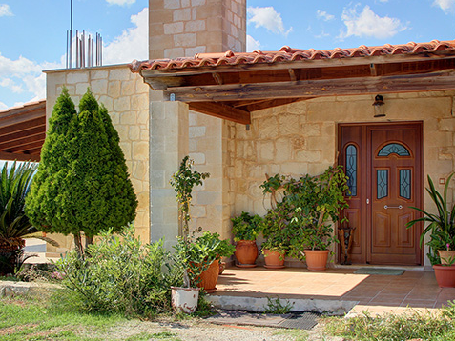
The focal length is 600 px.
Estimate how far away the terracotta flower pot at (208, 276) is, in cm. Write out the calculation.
Edge pixels: (215, 260), (208, 293)
Real span ≈ 40.4 cm
Apparent span = sqrt((215 - 208)^2 + (293 - 260)^2) = 34 px
Distance from the camera = focal length * real span / apparent span = 600 * 40.4 / 34 = 712.9 cm
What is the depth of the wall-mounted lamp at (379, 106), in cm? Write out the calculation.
Edge pixels: (377, 94), (379, 117)
Real span ≈ 34.6 cm
Apparent span = sqrt((379 - 377)^2 + (117 - 94)^2) = 23 px
Distance from the camera = focal length * real span / apparent span = 600 * 34.6 / 23 = 902.6 cm
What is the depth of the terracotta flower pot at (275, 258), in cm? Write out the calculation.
Edge pixels: (263, 258), (284, 258)
Real span ≈ 32.7 cm
Apparent span = 284 - 263 = 21 px
Distance from the camera = focal length * real span / apparent span = 600 * 32.7 / 21 = 934.3 cm
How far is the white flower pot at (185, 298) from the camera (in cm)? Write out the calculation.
Edge pixels: (171, 299), (198, 299)
Real span ≈ 30.6 cm
Apparent span = 198 - 171 = 27 px
Distance from the camera = focal length * real span / apparent span = 600 * 30.6 / 27 = 680.0 cm
